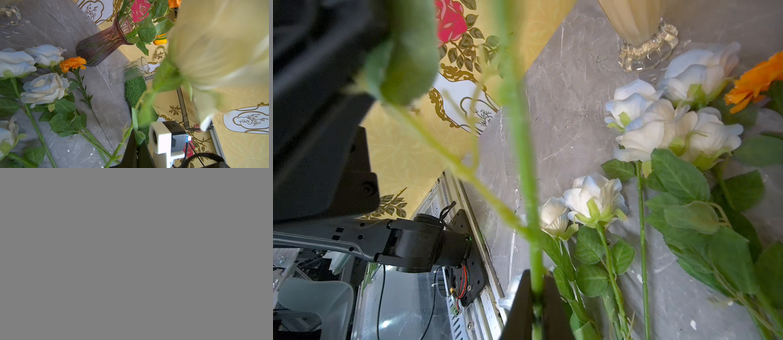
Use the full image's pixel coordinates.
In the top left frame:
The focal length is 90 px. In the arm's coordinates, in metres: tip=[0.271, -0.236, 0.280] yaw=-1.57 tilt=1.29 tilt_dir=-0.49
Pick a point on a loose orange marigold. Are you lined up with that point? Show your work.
Loose orange marigold: pixel (73, 64)
Going straight down, the gripper lands at: (34, 139)
Gap right in the picture ~ -0.002 m
Gap up in the picture ~ 0.187 m
Picture right, in the arm's axes = (cos(yaw), sin(yaw)) = (cos(-1.57), sin(-1.57)) = (0.001, -1.000)
Picture up, in the arm's axes = (-sin(yaw), cos(yaw)) = (1.000, 0.001)
Move = gap right * picture right + gap up * picture up = -0.002 * (0.001, -1.000) + 0.187 * (1.000, 0.001) = (0.187, 0.002) m
New position = tip + move = (0.271, -0.236) + (0.187, 0.002) = (0.458, -0.234) m
Distance to move = sqrt(0.187**2 + 0.002**2) = 0.187 m
Lined up (within 0.02 m)? 0.187 >= 0.02, so no
